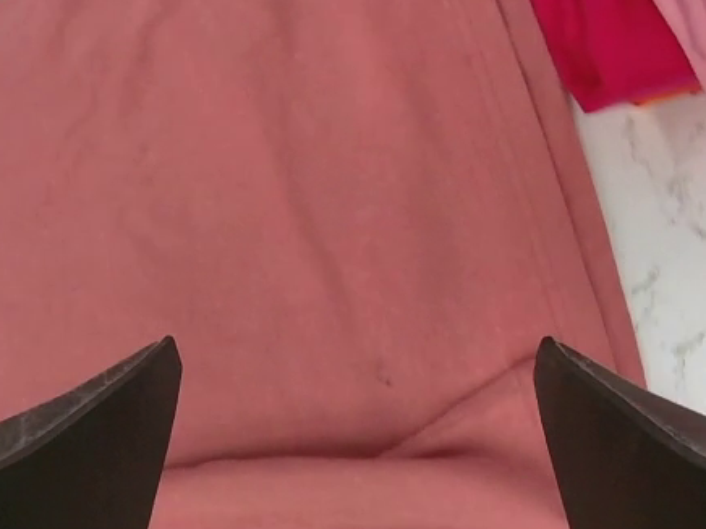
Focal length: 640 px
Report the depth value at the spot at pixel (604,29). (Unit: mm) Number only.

241

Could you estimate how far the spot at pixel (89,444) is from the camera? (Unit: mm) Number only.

102

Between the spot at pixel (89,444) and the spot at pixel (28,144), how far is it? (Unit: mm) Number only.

270

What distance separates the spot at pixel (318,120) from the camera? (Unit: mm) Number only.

307

